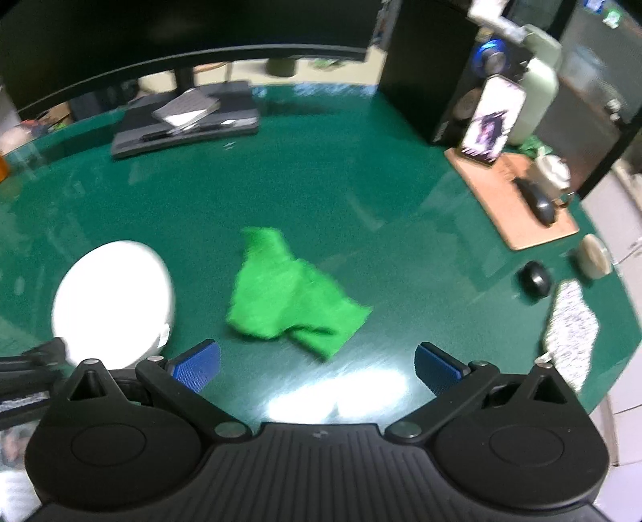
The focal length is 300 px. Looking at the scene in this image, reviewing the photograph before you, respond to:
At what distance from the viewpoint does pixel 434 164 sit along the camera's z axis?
1.378ft

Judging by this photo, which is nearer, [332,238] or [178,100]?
[332,238]

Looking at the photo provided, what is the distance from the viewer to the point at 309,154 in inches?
14.82

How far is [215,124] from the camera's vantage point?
0.35 m

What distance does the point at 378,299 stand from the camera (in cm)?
28.4

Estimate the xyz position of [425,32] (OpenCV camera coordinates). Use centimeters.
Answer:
(17.3, -39.3, 34.2)

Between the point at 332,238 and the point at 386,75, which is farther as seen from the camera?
the point at 386,75

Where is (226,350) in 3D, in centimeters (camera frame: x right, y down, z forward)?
(-7.8, 6.4, 23.6)

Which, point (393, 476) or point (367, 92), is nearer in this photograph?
point (393, 476)

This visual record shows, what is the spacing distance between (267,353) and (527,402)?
210 mm

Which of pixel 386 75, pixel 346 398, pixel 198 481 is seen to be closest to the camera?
pixel 198 481

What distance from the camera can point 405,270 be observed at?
0.31 meters

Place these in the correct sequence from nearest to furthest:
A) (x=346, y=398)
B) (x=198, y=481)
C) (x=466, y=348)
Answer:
1. (x=198, y=481)
2. (x=346, y=398)
3. (x=466, y=348)

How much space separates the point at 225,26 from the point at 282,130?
0.18m

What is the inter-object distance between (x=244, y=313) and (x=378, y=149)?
0.31 m

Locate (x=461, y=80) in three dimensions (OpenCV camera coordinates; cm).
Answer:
(20.9, -28.4, 33.1)

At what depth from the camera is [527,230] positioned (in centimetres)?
38.3

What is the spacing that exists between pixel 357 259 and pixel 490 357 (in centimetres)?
18.0

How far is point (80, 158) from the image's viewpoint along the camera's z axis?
32.0 centimetres

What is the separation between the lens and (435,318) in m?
0.28

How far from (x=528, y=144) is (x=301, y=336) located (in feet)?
2.23

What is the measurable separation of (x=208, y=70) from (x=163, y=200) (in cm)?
50.4

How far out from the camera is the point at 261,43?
28.8 cm
